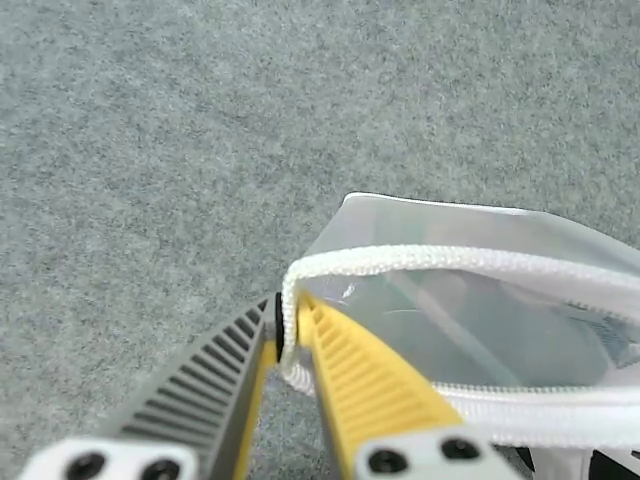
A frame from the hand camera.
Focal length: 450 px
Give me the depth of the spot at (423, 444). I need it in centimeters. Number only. 7.8
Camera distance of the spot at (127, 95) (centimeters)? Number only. 29.4
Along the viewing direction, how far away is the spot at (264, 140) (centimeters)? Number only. 30.6
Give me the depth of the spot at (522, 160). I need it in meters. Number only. 0.340
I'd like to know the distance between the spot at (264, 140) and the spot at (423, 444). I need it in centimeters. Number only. 25.4
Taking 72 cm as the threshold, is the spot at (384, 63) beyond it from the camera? nope
